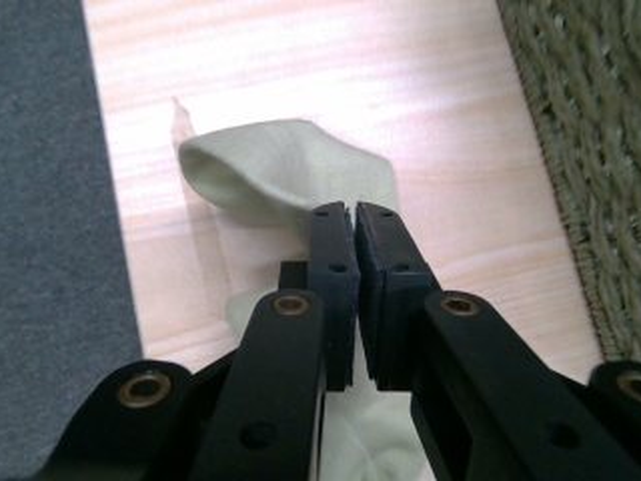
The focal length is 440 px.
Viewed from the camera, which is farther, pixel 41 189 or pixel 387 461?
pixel 41 189

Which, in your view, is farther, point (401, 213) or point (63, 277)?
point (63, 277)

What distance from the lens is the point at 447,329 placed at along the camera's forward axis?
7.0 centimetres

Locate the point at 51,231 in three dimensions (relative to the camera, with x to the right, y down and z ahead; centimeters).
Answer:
(-50.6, -1.7, 81.2)

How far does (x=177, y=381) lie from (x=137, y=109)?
0.474 feet

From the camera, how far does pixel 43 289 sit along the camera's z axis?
0.797 metres

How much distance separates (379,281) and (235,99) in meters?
0.120

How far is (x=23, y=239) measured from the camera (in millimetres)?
808

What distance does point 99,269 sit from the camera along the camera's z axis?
0.804 m

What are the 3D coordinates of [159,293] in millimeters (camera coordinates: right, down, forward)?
(-61, 20, 165)

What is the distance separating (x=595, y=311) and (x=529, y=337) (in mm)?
26

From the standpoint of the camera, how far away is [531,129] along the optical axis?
0.569ft

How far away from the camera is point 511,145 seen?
6.79 inches

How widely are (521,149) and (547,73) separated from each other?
29 mm

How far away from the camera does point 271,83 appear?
0.176m

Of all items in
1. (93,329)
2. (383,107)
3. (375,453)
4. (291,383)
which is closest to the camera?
(291,383)

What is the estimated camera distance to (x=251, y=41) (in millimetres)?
178
